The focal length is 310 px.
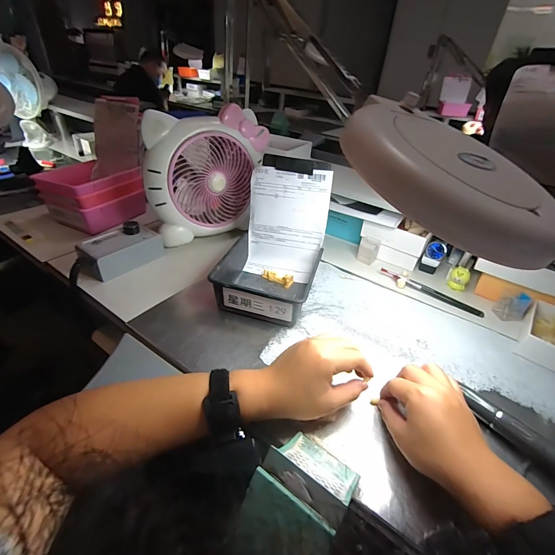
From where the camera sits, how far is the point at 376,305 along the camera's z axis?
1.829ft

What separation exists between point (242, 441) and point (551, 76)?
0.722 meters

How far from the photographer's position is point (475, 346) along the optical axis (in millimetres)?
489

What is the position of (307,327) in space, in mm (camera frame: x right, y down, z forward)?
(49, 80, 502)

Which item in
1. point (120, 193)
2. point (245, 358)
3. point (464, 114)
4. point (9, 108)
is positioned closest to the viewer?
point (245, 358)

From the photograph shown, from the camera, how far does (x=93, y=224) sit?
70.1 cm

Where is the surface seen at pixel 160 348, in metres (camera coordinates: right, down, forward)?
(-0.168, 0.102, 0.444)

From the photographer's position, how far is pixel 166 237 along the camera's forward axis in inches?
25.24

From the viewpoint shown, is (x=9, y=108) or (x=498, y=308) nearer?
(x=498, y=308)

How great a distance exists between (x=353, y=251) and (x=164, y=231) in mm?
414

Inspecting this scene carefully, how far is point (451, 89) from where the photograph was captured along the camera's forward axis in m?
1.855

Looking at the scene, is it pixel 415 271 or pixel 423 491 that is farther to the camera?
pixel 415 271

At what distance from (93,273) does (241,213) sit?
12.81 inches

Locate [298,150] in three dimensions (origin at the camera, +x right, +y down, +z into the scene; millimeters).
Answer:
(50, -294, 719)

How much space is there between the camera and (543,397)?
42.2 cm

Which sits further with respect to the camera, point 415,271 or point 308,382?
point 415,271

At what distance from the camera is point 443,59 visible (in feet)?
5.691

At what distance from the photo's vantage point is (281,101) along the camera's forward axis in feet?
8.476

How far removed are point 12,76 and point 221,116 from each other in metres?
1.037

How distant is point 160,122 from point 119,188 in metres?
0.219

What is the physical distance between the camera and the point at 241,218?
28.18 inches

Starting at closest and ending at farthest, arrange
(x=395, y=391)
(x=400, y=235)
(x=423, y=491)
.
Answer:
(x=423, y=491) → (x=395, y=391) → (x=400, y=235)

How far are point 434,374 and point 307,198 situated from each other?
0.350 m
